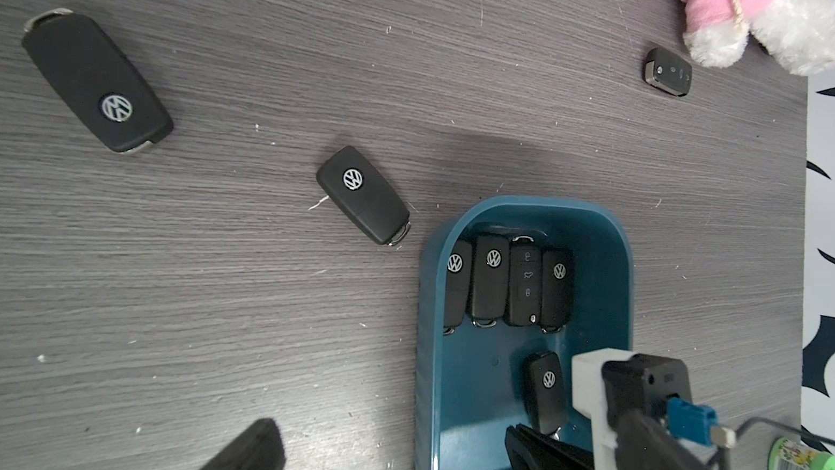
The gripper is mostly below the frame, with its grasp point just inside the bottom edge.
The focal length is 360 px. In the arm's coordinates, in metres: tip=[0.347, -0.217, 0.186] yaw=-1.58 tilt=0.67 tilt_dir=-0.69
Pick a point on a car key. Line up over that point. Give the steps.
Car key: pixel (90, 74)
Spot straight below the gripper: (335, 323)
Error right in the picture ≈ -0.124 m
Error up in the picture ≈ 0.132 m
Picture right, in the arm's axes = (cos(yaw), sin(yaw)) = (cos(-1.58), sin(-1.58)) = (-0.009, -1.000)
Picture up, in the arm's axes = (-sin(yaw), cos(yaw)) = (1.000, -0.009)
Move = error right × picture right + error up × picture up = -0.124 × (-0.009, -1.000) + 0.132 × (1.000, -0.009) = (0.133, 0.123) m
New position = tip + move = (0.347, -0.217) + (0.133, 0.123) = (0.480, -0.094) m
Distance to move = √(0.133² + 0.123²) = 0.181 m
Lined up already (within 0.02 m)? 0.181 ≥ 0.02, so no
